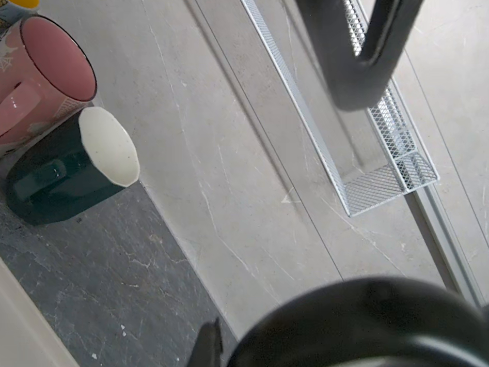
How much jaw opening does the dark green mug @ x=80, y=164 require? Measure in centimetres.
I'd say 7.5 cm.

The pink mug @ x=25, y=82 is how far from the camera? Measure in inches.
Looks like 10.9 in.

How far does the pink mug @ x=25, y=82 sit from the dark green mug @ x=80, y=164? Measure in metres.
Around 0.077 m, point to point.

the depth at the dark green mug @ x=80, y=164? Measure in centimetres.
31.0 cm.

